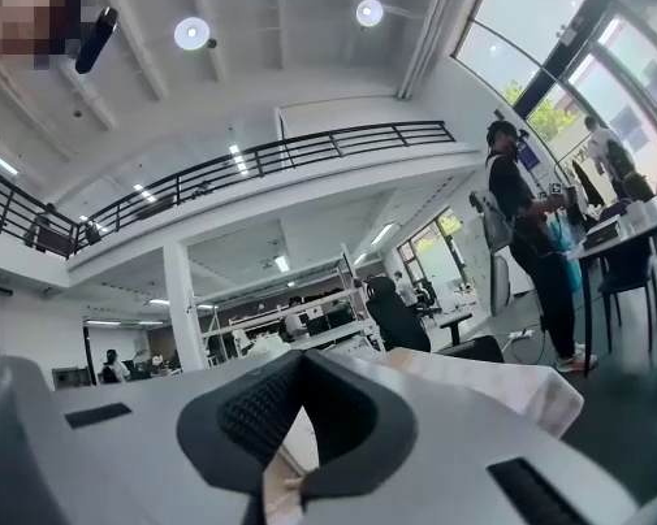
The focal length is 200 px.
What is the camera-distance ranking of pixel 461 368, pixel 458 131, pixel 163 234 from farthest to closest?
pixel 458 131 → pixel 163 234 → pixel 461 368

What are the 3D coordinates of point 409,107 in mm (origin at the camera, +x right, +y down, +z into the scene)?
(1869, -3396, 3538)

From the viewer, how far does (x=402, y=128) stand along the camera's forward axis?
3.26 meters

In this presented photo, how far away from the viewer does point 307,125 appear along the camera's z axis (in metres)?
3.10

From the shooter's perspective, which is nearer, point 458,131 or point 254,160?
point 254,160

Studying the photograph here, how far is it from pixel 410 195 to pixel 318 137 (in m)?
2.18

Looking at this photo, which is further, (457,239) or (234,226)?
(457,239)

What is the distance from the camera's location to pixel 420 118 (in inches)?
136.00

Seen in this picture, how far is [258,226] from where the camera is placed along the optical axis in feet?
9.74

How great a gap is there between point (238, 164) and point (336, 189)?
1.62 metres

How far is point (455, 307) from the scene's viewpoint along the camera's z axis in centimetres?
465.7

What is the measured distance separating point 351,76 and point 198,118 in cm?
337.5

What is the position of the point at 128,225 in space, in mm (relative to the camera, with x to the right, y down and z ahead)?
(-3233, -579, 2230)

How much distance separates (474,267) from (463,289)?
1140 mm

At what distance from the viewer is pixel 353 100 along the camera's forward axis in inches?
134.08

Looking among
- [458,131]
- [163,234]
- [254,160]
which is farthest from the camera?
[458,131]

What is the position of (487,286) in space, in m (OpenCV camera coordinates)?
(3.037, 0.477, 3.276)

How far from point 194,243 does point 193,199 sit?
750mm

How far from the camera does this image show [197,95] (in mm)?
2693

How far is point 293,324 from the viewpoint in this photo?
8.418ft

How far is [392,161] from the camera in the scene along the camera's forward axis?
2613 millimetres

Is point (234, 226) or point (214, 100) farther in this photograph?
point (214, 100)

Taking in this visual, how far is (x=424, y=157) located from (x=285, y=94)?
289.7cm
